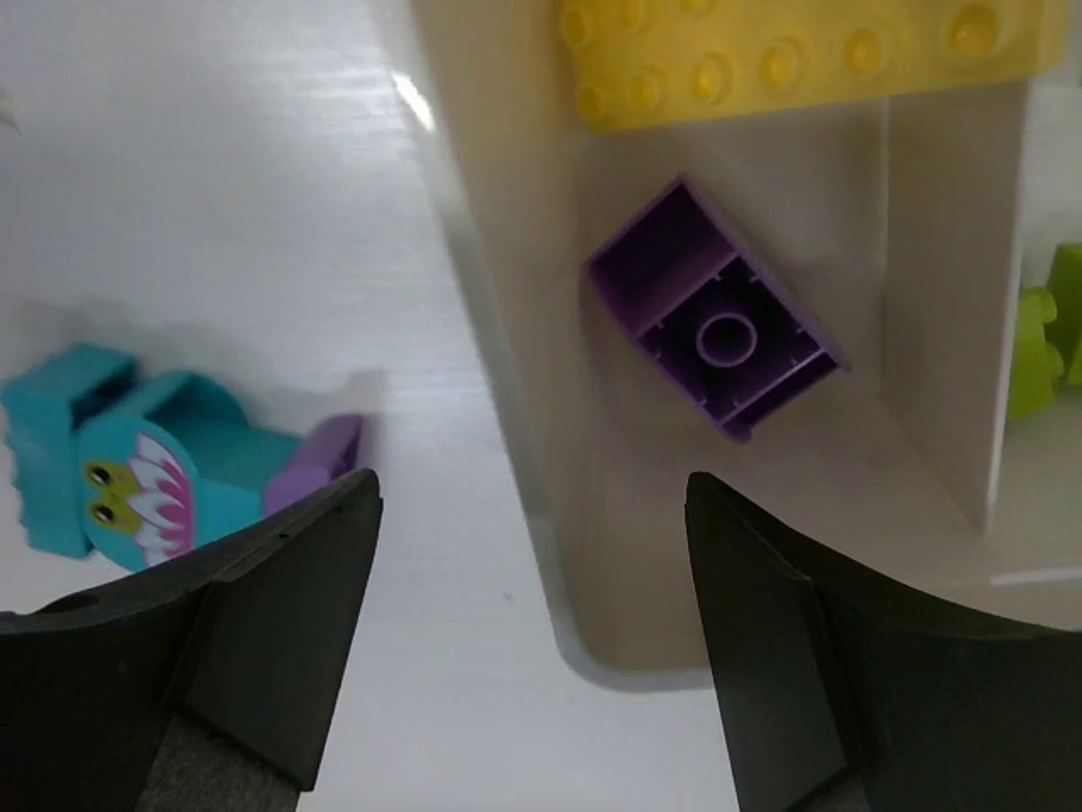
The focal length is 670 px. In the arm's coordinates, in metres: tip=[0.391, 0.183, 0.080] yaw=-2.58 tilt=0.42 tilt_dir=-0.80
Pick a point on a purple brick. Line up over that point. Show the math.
Purple brick: pixel (688, 254)
Spot straight below the gripper: (557, 371)
Error right in the picture ≈ 0.035 m
Error up in the picture ≈ 0.043 m
Picture right, in the arm's axes = (cos(yaw), sin(yaw)) = (cos(-2.58), sin(-2.58)) = (-0.846, -0.533)
Picture up, in the arm's axes = (-sin(yaw), cos(yaw)) = (0.533, -0.846)
Move = error right × picture right + error up × picture up = 0.035 × (-0.846, -0.533) + 0.043 × (0.533, -0.846) = (-0.007, -0.055) m
Goal = tip + move = (0.391, 0.183) + (-0.007, -0.055) = (0.384, 0.128) m
Distance to move = √((-0.007)² + (-0.055)²) = 0.055 m
Already lined up (within 0.02 m)? 0.055 ≥ 0.02, so no
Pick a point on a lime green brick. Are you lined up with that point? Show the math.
Lime green brick: pixel (1038, 364)
Spot straight below the gripper: (557, 371)
Error right in the picture ≈ 0.129 m
Error up in the picture ≈ 0.015 m
Picture right, in the arm's axes = (cos(yaw), sin(yaw)) = (cos(-2.58), sin(-2.58)) = (-0.846, -0.533)
Picture up, in the arm's axes = (-sin(yaw), cos(yaw)) = (0.533, -0.846)
Move = error right × picture right + error up × picture up = 0.129 × (-0.846, -0.533) + 0.015 × (0.533, -0.846) = (-0.101, -0.081) m
Goal = tip + move = (0.391, 0.183) + (-0.101, -0.081) = (0.290, 0.102) m
Distance to move = √((-0.101)² + (-0.081)²) = 0.129 m
Lined up (within 0.02 m)? 0.129 ≥ 0.02, so no
